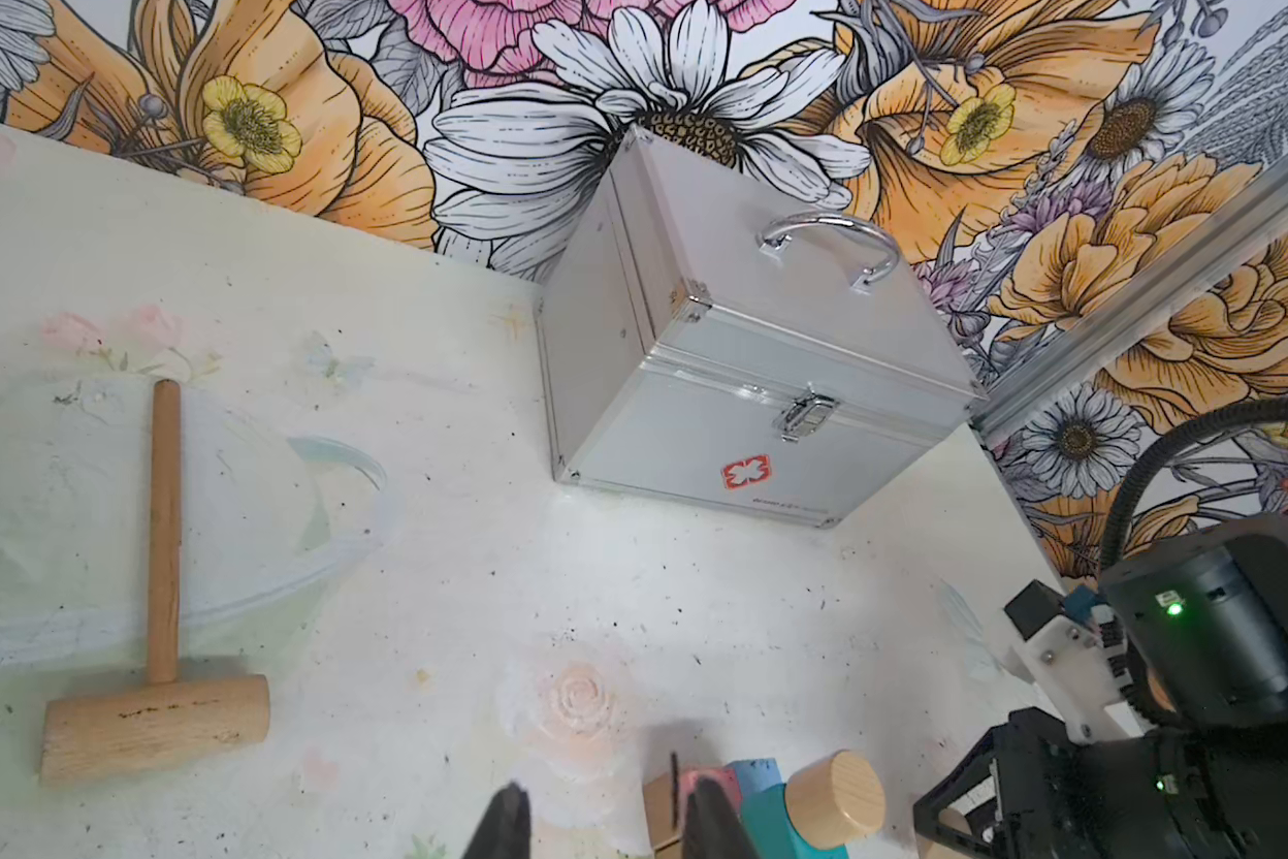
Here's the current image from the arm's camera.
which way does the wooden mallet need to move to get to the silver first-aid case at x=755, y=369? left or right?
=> right
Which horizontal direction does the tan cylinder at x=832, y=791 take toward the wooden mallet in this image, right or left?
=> left
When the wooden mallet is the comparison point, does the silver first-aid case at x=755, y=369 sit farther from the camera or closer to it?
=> farther
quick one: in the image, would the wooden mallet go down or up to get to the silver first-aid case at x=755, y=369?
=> up
